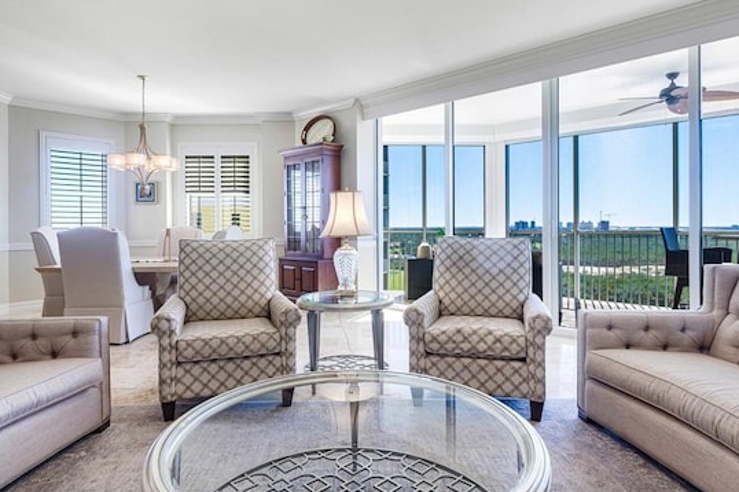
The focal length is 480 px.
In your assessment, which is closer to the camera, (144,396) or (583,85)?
(144,396)

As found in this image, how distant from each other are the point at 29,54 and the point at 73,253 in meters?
1.98

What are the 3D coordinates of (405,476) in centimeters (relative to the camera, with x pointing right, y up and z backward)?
(13, -83, -168)

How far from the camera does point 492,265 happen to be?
3.07 m

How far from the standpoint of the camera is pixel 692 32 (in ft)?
11.9

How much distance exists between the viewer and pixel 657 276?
4.57 m

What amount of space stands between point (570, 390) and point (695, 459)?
1.26 m

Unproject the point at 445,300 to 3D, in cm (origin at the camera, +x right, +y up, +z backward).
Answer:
(49, -35, -307)

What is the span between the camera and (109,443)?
2.21m

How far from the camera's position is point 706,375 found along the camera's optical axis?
1.87 meters

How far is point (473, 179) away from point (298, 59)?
7.95 ft

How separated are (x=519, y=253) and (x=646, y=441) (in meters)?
1.35

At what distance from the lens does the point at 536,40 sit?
4.18 meters

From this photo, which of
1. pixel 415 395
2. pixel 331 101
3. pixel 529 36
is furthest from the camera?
pixel 331 101

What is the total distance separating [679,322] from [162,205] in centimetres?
636

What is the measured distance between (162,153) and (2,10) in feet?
10.9

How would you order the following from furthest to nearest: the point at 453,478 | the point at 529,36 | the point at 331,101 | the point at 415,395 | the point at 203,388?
the point at 331,101, the point at 529,36, the point at 203,388, the point at 415,395, the point at 453,478

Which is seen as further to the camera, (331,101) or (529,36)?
(331,101)

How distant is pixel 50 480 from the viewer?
6.14 ft

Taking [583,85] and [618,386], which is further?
[583,85]

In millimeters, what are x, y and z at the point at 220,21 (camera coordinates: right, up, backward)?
(-1161, 1742, -3724)

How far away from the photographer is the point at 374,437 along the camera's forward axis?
74.1 inches

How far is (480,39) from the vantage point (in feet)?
13.6
